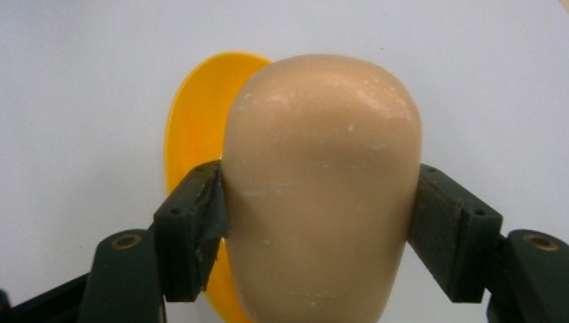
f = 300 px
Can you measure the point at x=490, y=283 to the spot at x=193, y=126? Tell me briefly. Close to 113mm.
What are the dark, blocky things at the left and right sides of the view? They are the fingers of a gripper.
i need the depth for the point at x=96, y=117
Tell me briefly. I'd say 175mm.
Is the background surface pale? Yes, it is.
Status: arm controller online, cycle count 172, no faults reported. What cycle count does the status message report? The reported cycle count is 172.
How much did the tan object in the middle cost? Can't tell from the photo.
